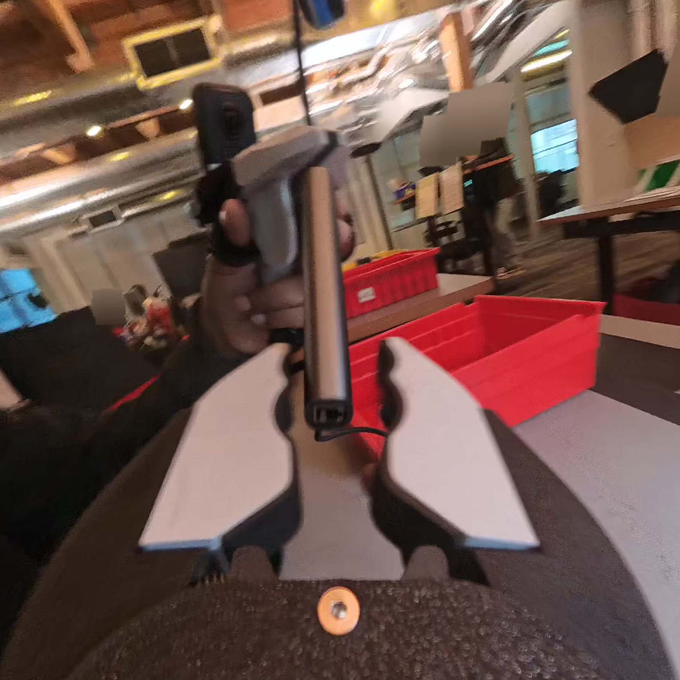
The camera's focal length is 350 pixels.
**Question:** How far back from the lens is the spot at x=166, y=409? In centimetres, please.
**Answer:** 32.0 centimetres

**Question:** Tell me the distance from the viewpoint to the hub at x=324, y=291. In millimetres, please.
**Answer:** 121 millimetres

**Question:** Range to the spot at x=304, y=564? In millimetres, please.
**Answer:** 293 millimetres

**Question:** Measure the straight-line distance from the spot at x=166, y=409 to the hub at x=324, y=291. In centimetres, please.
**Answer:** 26.8 centimetres

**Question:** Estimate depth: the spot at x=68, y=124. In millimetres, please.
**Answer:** 3235 millimetres

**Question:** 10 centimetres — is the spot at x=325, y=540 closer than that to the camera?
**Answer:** Nope

